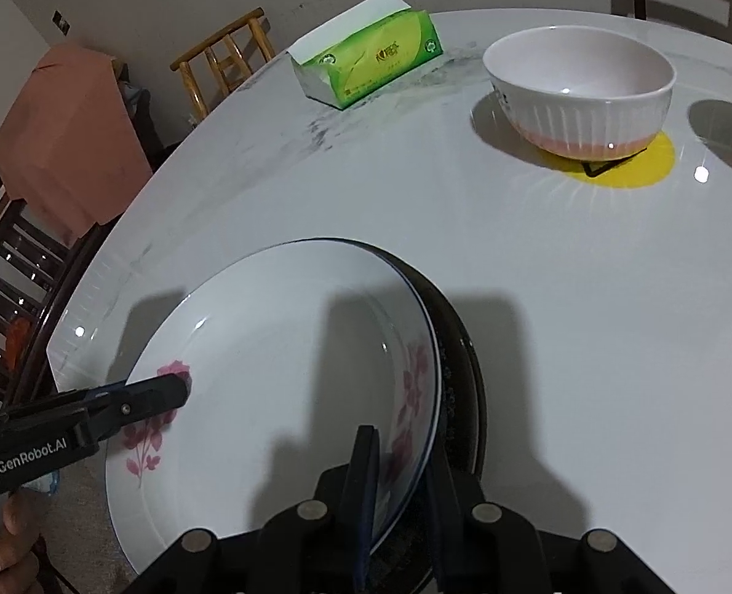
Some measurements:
Which has more distance from the camera: the spot at (96, 203) or the spot at (376, 381)?
Answer: the spot at (96, 203)
Which has more distance from the camera: the spot at (259, 273) or the spot at (552, 344)?
Answer: the spot at (259, 273)
Which has more distance from the camera: the spot at (427, 422) or the spot at (230, 110)?
Answer: the spot at (230, 110)
How far back from the lens is the spot at (138, 566)? I need it in mm. No need to be exact.
Answer: approximately 108 mm
Measure the spot at (138, 566) to the spot at (376, 381), straight line. I need it in mm. No need to be exact.
Answer: approximately 135 mm
